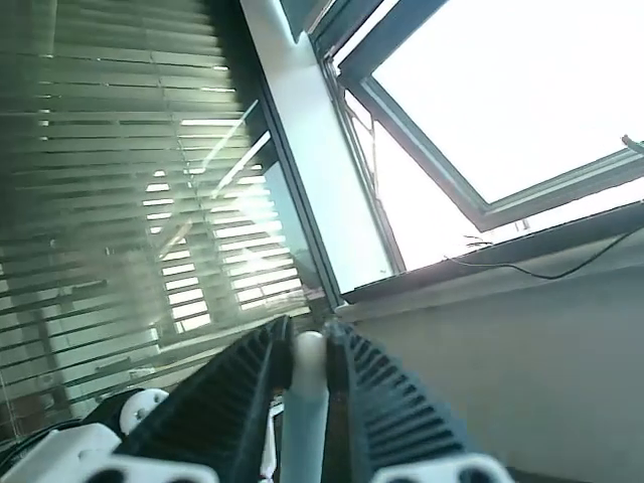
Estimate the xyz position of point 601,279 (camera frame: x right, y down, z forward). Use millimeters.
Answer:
(263, 37, 450)

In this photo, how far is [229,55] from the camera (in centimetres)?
90.6

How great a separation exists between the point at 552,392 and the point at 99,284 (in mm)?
637

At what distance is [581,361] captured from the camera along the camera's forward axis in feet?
1.608

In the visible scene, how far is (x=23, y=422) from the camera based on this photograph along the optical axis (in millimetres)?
596

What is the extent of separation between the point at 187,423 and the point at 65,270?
69.0 centimetres

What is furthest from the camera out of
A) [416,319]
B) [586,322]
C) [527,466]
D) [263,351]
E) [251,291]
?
[251,291]

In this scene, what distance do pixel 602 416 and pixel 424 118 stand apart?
66.9 centimetres

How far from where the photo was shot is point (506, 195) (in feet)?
2.970

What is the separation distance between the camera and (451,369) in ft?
2.107

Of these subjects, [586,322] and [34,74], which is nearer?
[586,322]

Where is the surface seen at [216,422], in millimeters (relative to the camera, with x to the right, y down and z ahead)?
(-22, 34, 86)

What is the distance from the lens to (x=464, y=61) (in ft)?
2.799

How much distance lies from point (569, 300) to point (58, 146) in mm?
750

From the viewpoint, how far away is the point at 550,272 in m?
0.457

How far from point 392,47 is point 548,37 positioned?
28.4cm

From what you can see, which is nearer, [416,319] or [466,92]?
[416,319]

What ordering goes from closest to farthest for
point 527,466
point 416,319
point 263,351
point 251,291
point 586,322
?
1. point 263,351
2. point 586,322
3. point 527,466
4. point 416,319
5. point 251,291

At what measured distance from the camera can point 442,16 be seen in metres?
0.863

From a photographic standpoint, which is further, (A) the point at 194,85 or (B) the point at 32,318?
(A) the point at 194,85

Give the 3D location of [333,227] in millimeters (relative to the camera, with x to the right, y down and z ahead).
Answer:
(-2, -28, 891)

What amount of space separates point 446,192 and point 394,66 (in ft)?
0.966

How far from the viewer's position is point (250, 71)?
3.010 feet
